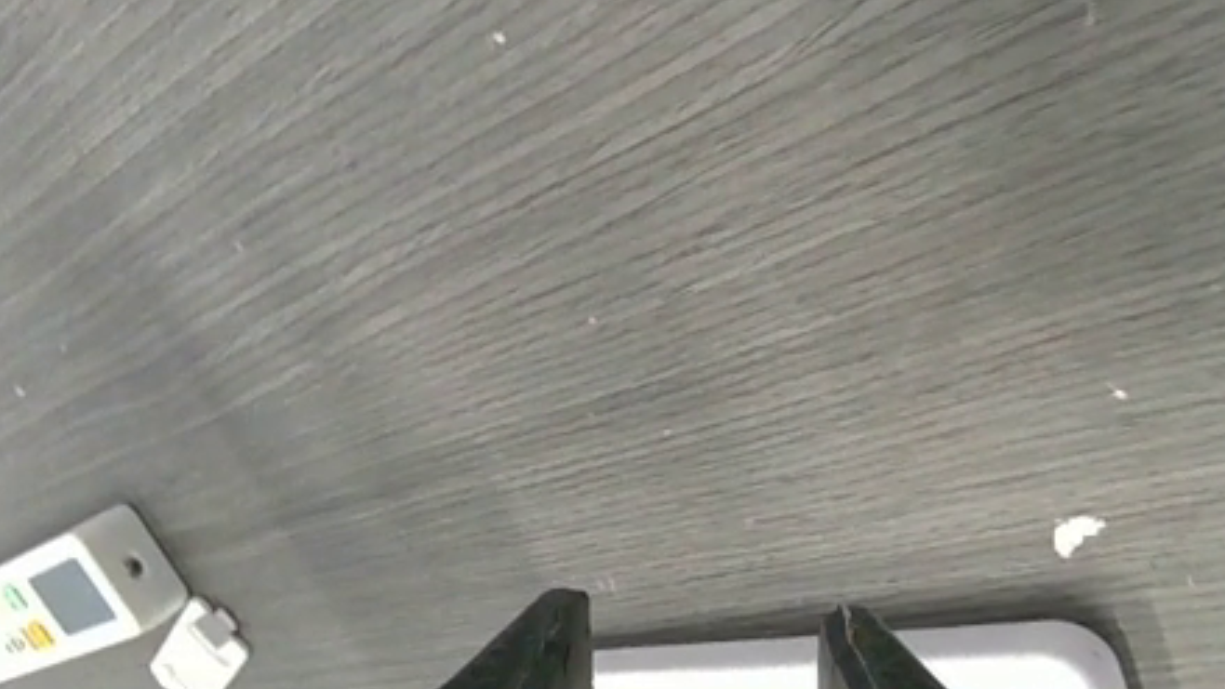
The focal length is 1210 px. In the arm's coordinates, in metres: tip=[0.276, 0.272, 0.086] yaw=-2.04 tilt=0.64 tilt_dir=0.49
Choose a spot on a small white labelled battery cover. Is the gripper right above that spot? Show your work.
Small white labelled battery cover: at (199, 659)
Where the gripper would land: (936, 403)
Gap right in the picture ~ -0.226 m
Gap up in the picture ~ -0.144 m
Picture right, in the arm's axes = (cos(yaw), sin(yaw)) = (cos(-2.04), sin(-2.04)) = (-0.452, -0.892)
Picture up, in the arm's axes = (-sin(yaw), cos(yaw)) = (0.892, -0.452)
Move = gap right * picture right + gap up * picture up = -0.226 * (-0.452, -0.892) + (-0.144) * (0.892, -0.452) = (-0.026, 0.267) m
Target = tip + move = (0.276, 0.272) + (-0.026, 0.267) = (0.250, 0.539) m
Distance to move = sqrt((-0.026)**2 + 0.267**2) = 0.268 m
Lined up (within 0.02 m)? 0.268 >= 0.02, so no
